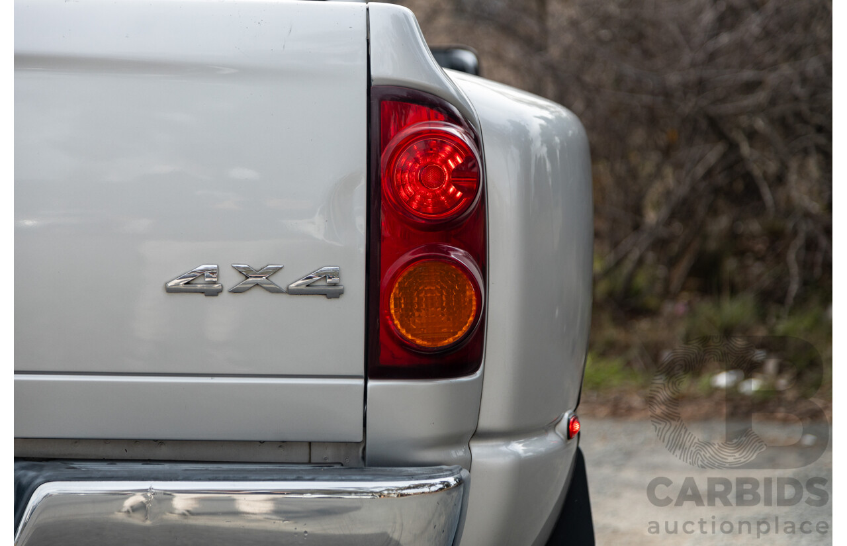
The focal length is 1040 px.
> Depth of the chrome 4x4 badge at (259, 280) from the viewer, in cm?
approximately 162.4 centimeters
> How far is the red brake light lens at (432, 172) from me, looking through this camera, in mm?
approximately 1659 millimeters
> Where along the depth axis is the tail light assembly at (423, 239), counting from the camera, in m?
approximately 1.665 meters
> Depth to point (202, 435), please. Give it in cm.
approximately 166.4 centimeters
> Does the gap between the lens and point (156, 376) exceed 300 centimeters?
no
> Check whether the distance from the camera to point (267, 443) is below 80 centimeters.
no
